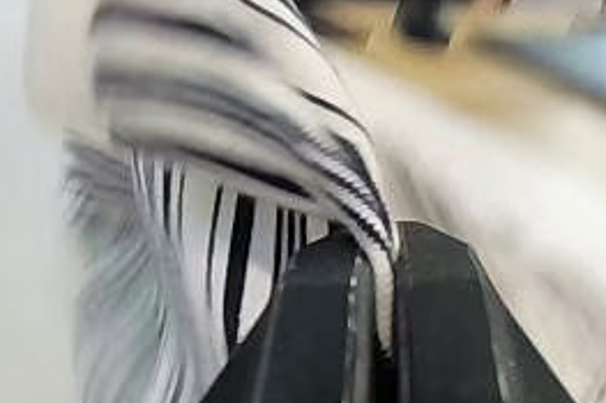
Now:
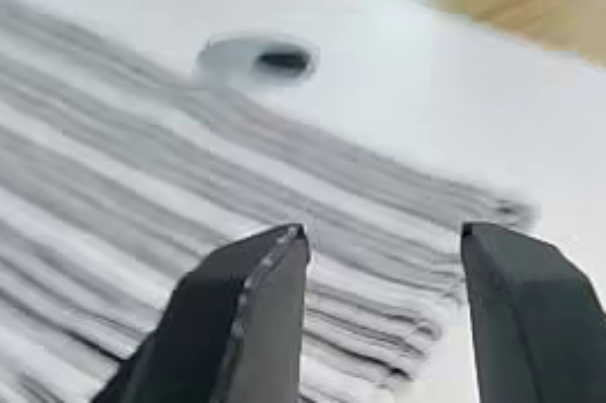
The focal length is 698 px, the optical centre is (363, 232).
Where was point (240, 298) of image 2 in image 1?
on the gripper
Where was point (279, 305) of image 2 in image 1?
on the gripper
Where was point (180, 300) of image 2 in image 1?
on the gripper
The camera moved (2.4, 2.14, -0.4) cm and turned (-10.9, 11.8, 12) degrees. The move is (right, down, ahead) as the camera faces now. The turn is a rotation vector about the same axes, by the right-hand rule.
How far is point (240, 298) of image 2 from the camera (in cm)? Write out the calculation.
Same point in image 1: it moves with the camera, so can't triangulate
Depth ≈ 7.3 cm
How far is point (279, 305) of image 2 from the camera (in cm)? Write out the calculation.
Same point in image 1: it moves with the camera, so can't triangulate
Depth ≈ 8.2 cm
